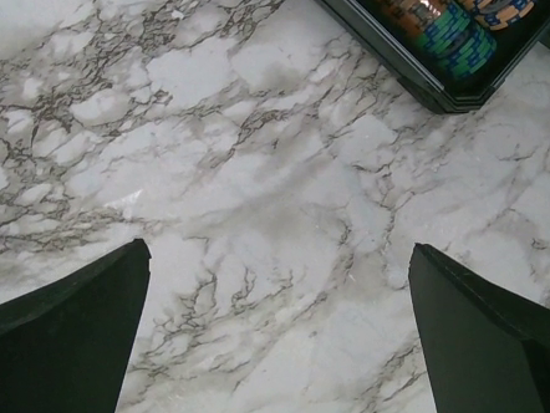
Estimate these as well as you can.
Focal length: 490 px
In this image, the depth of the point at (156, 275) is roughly 35.4 cm.
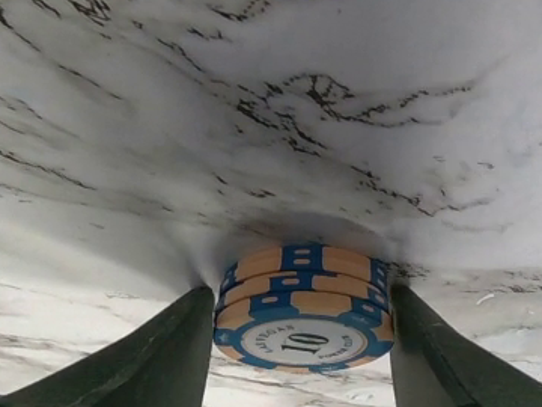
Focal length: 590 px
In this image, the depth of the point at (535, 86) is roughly 8.5 cm.
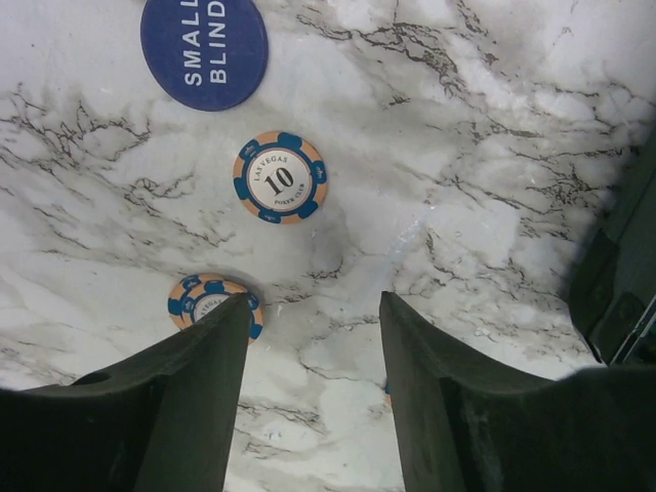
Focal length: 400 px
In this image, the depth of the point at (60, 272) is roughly 20.3 cm.
